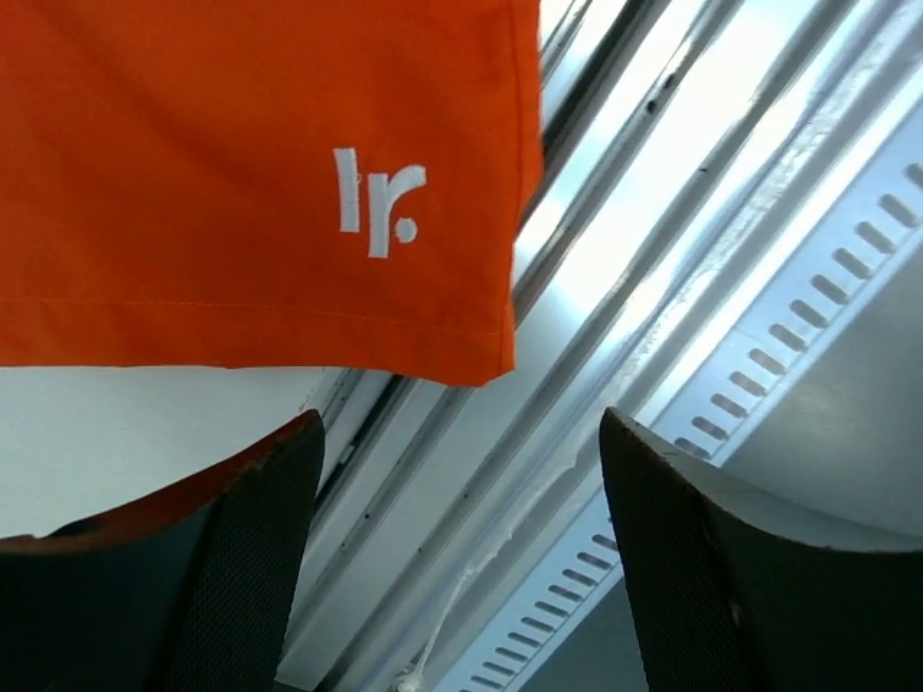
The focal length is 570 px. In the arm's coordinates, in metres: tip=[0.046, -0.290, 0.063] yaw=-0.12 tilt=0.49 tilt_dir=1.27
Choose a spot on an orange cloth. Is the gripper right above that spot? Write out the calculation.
Orange cloth: pixel (206, 154)
Spot straight below the gripper: (446, 343)
Gap right in the image ≈ -0.070 m
Gap up in the image ≈ 0.063 m
Image right, in the arm's axes = (cos(yaw), sin(yaw)) = (cos(-0.12), sin(-0.12)) = (0.993, -0.120)
Image up, in the arm's axes = (-sin(yaw), cos(yaw)) = (0.120, 0.993)
Move = gap right × image right + gap up × image up = -0.070 × (0.993, -0.120) + 0.063 × (0.120, 0.993) = (-0.062, 0.071) m
Goal = tip + move = (0.046, -0.290) + (-0.062, 0.071) = (-0.016, -0.219) m
Distance to move = √((-0.062)² + 0.071²) = 0.094 m
Lined up (within 0.02 m)? 0.094 ≥ 0.02, so no
